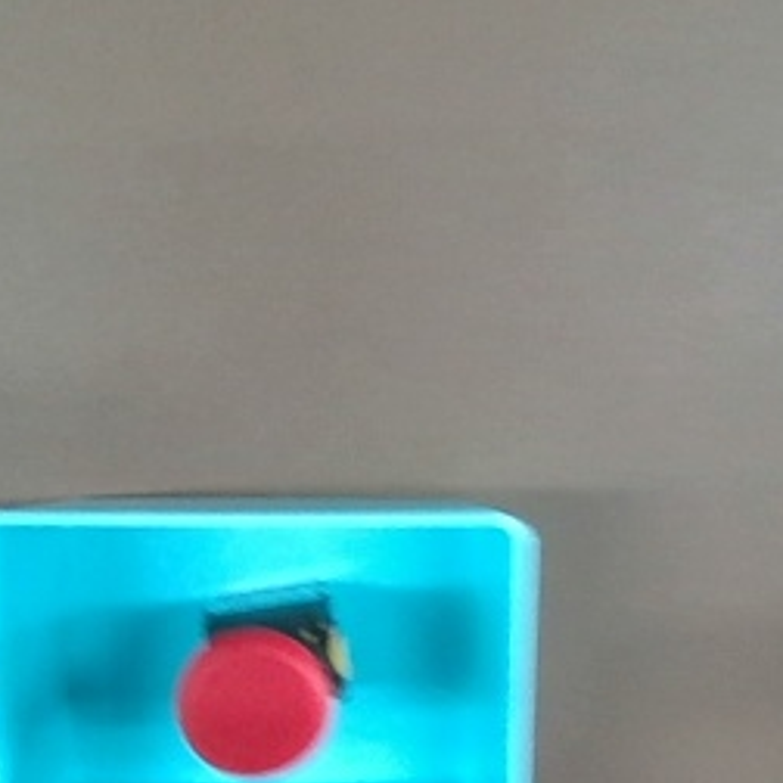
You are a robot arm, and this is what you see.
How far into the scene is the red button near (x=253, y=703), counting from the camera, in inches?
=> Its depth is about 11.6 inches.
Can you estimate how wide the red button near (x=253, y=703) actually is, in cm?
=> Around 3.7 centimetres across.
